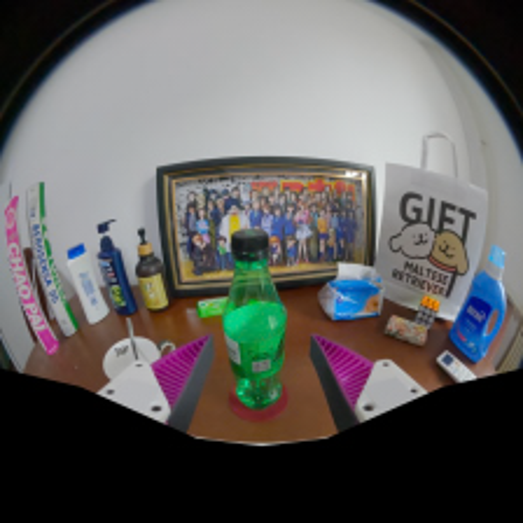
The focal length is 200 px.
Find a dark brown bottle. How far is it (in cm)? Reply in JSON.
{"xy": [150, 269], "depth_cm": 42.4}
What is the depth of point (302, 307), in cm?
48.5
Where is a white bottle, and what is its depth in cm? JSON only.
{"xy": [92, 304], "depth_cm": 37.7}
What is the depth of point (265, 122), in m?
0.483
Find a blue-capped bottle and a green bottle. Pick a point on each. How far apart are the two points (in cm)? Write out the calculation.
Blue-capped bottle: at (110, 257), depth ~ 37.9 cm
Green bottle: at (255, 318), depth ~ 17.0 cm
Offset across the image ~ 35.0 cm
Depth offset = 37.9 - 17.0 = 20.9 cm
Distance = sqrt(offset across the image**2 + depth offset**2) = sqrt(35.0**2 + 20.9**2) = 40.8 cm
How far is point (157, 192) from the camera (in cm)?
45.0
